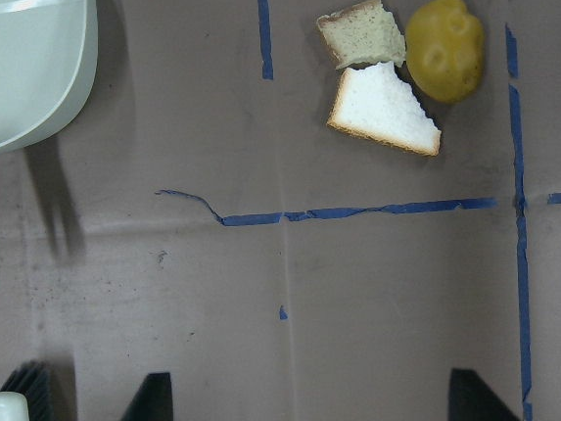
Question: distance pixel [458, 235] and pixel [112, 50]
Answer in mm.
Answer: Just about 381 mm.

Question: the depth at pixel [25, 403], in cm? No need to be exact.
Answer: Roughly 40 cm from the viewpoint.

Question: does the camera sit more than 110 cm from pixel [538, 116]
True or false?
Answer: False.

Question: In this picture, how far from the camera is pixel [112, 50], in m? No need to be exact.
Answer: 0.44 m, roughly.

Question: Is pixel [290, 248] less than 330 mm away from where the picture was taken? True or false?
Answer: False.

